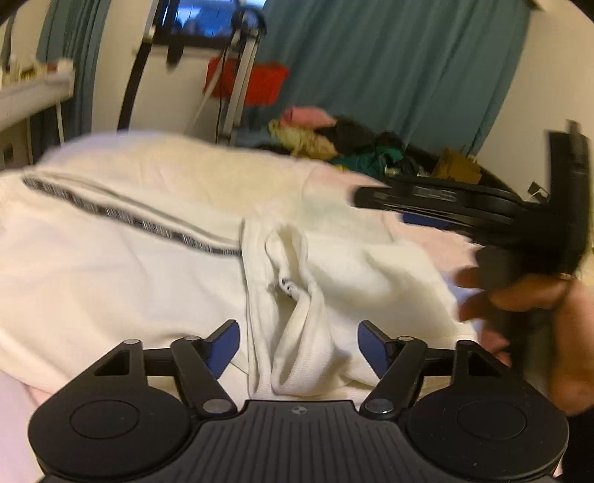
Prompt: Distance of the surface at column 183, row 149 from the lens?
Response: 41.5 cm

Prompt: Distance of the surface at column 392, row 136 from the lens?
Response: 133.2 cm

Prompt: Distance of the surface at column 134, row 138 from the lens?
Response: 38.5 cm

